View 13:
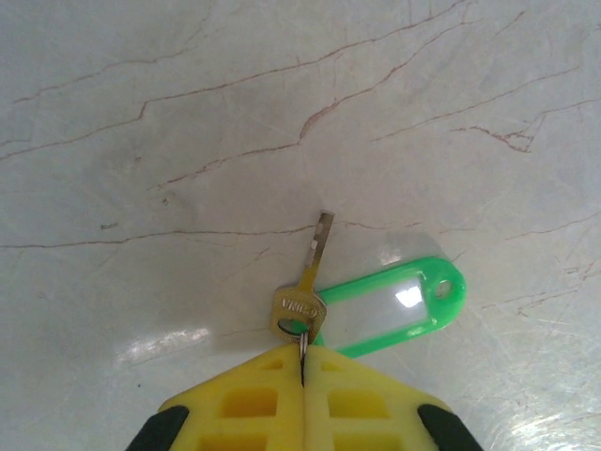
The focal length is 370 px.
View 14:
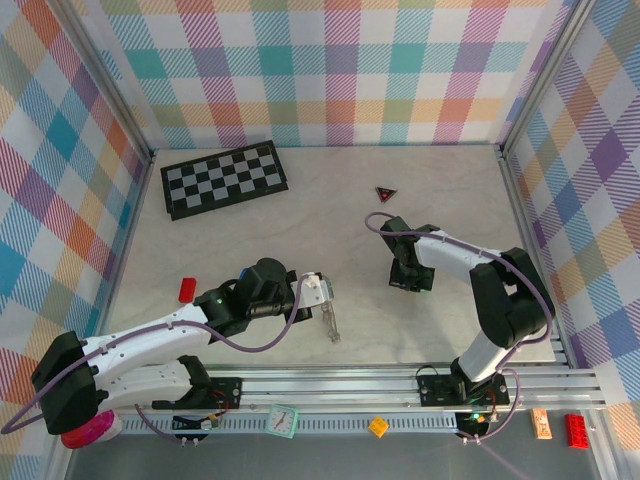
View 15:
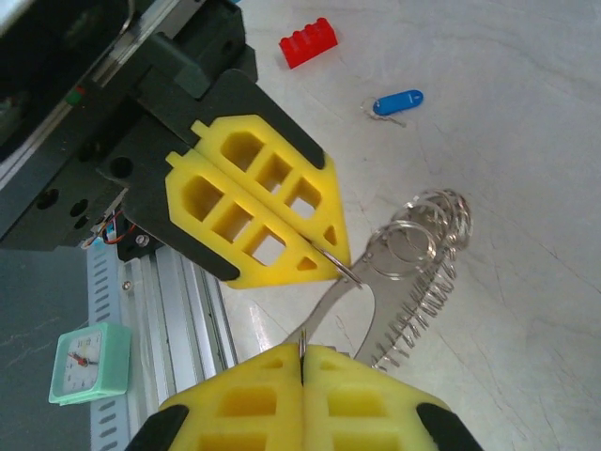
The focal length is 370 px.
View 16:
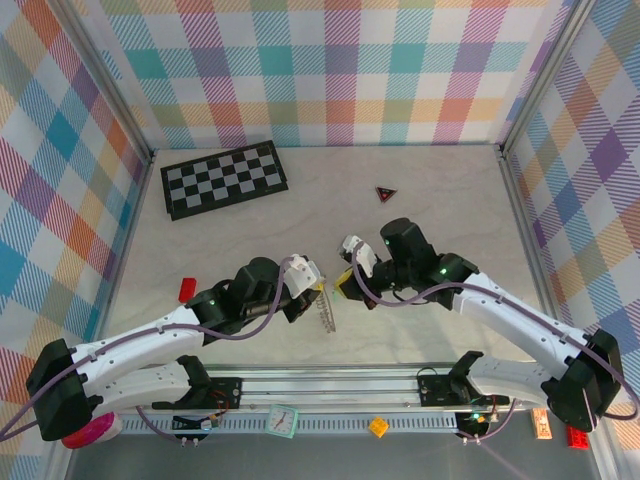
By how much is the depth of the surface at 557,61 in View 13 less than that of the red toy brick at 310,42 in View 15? 342 mm
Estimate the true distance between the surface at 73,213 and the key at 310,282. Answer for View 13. 58 mm
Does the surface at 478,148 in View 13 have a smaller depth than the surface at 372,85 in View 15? yes
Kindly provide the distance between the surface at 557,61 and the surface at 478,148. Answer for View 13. 26 mm
